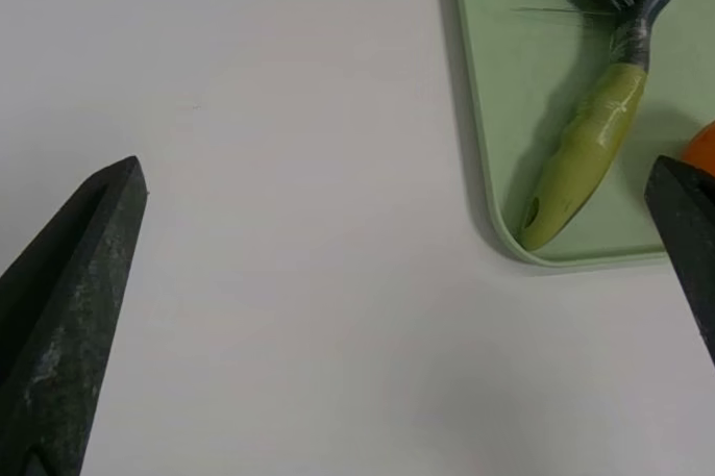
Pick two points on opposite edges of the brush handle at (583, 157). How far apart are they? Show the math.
Physical size: about 2.7 cm
Endpoints: (560, 144), (606, 170)
Apparent size = sqrt((606 - 560)^2 + (170 - 144)^2) = 53 px
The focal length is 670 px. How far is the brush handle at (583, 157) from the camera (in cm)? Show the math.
Depth = focal length * physical size / apparent size = 670 * 2.7 / 53 = 34.1 cm
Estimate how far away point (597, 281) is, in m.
0.364
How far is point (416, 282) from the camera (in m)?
0.340
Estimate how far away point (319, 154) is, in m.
0.343
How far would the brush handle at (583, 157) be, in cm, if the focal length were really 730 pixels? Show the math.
Depth = focal length * physical size / apparent size = 730 * 2.7 / 53 = 37.2 cm
